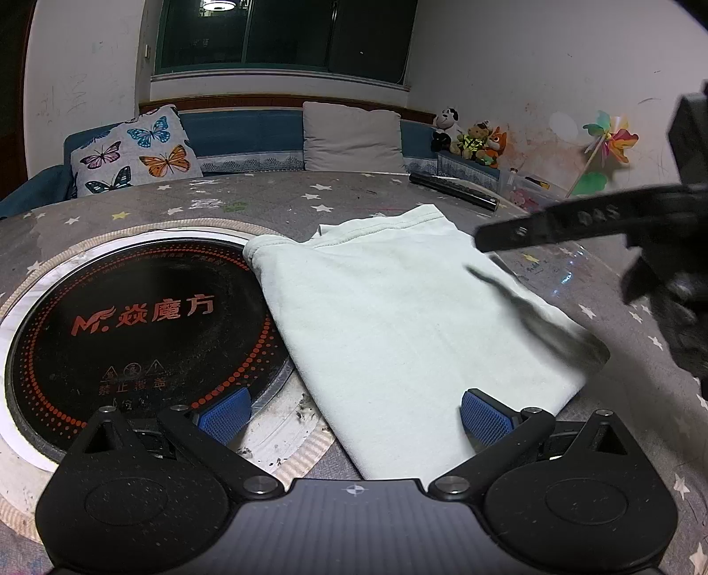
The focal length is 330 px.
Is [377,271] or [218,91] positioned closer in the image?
[377,271]

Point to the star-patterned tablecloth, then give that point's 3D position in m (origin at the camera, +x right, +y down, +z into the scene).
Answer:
(310, 198), at (-0.056, -0.114, 0.410)

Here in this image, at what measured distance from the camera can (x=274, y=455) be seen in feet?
0.409

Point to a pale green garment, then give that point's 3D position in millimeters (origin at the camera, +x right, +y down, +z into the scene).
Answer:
[390,318], at (22, 19, 197)

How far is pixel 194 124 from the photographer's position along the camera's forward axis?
56.52 inches

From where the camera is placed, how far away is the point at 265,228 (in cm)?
31.9

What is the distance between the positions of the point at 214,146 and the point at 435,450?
5.984 feet

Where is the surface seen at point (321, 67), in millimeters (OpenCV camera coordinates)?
(-269, -1830, 2270)

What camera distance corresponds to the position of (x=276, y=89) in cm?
210.1

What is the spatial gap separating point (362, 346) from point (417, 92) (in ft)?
9.453

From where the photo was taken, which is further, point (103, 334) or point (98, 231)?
point (98, 231)

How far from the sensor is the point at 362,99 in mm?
2411

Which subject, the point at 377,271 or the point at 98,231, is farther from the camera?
the point at 98,231

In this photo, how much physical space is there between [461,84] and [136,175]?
2.134 m

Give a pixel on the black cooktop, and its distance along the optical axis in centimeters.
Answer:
(142, 327), 18.5 centimeters

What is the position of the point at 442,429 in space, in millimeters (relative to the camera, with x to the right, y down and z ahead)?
(41, 66, 139)

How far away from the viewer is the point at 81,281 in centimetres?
21.5

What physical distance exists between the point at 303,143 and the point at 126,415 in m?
1.854

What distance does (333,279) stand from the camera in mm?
217

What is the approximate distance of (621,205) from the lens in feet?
0.366
